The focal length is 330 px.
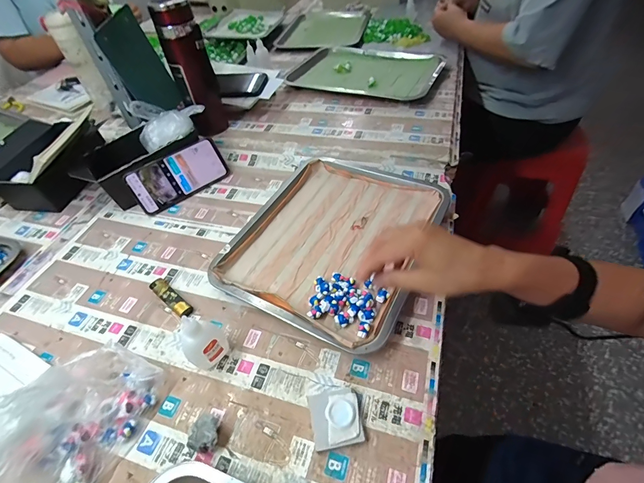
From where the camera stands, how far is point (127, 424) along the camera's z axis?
0.345 metres

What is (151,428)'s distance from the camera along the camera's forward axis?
352 mm

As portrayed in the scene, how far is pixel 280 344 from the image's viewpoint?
15.81 inches

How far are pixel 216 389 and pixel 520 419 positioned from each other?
0.907m

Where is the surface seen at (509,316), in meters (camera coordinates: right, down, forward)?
(0.211, 0.085, 0.378)

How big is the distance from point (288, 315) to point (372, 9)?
3.422 ft

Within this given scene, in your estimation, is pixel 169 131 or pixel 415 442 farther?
pixel 169 131

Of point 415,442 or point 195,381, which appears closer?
point 415,442

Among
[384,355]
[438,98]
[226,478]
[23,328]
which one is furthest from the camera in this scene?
[438,98]

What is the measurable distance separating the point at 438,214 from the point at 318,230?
183 millimetres

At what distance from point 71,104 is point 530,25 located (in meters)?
0.977

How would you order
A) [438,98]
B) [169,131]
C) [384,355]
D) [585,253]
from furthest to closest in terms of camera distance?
[585,253] → [438,98] → [169,131] → [384,355]

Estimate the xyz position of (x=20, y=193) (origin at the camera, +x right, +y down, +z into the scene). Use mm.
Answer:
(-514, -82, 571)

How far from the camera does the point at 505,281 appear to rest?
309mm

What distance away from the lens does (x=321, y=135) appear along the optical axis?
2.118ft

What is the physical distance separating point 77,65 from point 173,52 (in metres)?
0.299

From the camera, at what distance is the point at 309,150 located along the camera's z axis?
2.050 ft

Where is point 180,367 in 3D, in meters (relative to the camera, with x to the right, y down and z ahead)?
(-0.167, 0.148, 0.394)

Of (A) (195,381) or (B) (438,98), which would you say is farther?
(B) (438,98)

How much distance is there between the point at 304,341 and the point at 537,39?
27.02 inches

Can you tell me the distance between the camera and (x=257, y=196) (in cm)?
58.1

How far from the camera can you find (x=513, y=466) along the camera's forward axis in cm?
36.8

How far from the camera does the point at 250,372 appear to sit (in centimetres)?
38.1
